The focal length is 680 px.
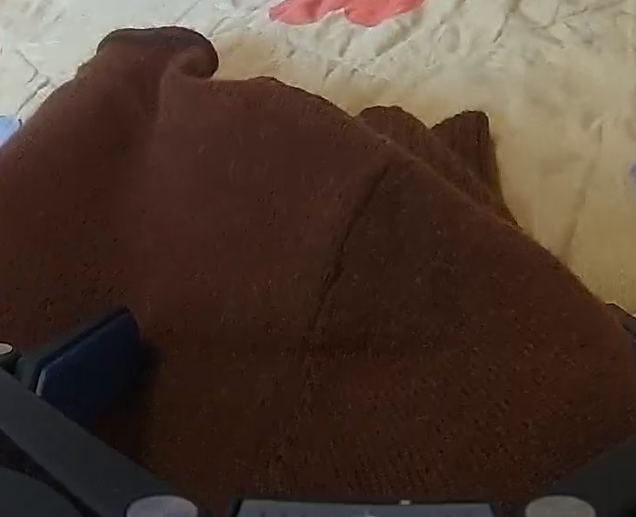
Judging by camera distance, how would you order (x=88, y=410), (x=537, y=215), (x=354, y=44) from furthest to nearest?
(x=354, y=44)
(x=537, y=215)
(x=88, y=410)

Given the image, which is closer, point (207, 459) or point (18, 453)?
point (18, 453)

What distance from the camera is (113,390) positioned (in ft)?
0.387

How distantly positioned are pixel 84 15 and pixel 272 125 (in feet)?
0.918

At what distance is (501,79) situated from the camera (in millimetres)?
222

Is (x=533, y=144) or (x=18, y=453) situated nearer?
(x=18, y=453)

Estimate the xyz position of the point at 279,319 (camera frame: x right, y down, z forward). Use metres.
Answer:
(-0.007, 0.012, 0.129)

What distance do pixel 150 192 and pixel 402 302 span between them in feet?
0.226

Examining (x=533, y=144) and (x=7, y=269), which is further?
(x=533, y=144)

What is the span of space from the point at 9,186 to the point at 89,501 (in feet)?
0.414

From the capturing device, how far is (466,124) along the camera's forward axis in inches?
7.96

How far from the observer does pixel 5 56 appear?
0.370 m

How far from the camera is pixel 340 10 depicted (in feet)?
0.939

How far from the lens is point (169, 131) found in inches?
6.77

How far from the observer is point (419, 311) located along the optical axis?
12.5 centimetres

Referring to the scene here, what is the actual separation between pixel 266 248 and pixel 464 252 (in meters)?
0.040

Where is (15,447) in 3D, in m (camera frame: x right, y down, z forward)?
(-0.036, 0.023, 0.073)

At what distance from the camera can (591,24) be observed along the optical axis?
9.05 inches

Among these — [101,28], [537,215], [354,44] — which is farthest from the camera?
[101,28]

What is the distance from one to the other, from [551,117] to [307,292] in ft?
0.379

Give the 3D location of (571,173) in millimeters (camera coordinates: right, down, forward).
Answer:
(72, -23, 183)

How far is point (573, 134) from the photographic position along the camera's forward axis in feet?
0.634

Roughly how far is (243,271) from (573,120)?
0.398ft
